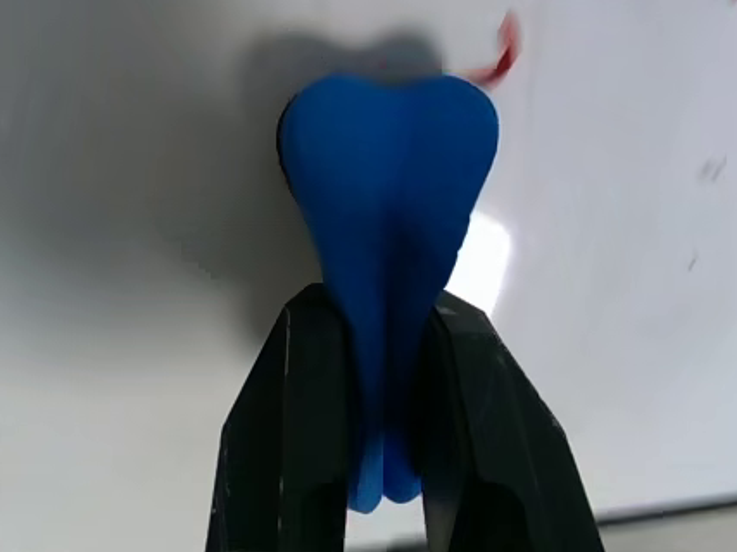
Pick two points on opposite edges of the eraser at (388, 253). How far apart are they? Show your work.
Actual size ≈ 6.8 cm
Endpoints: (388, 85), (388, 497)
Size in pixels = 497 - 85 = 412 px
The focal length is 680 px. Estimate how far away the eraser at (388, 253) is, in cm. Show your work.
Distance from the camera = focal length · actual size / size in pixels = 680 · 6.8 / 412 = 11.2 cm
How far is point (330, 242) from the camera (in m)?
0.110
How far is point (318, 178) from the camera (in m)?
0.110
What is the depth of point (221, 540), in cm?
7.5
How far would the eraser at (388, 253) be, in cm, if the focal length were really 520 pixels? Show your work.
Distance from the camera = focal length · actual size / size in pixels = 520 · 6.8 / 412 = 8.6 cm
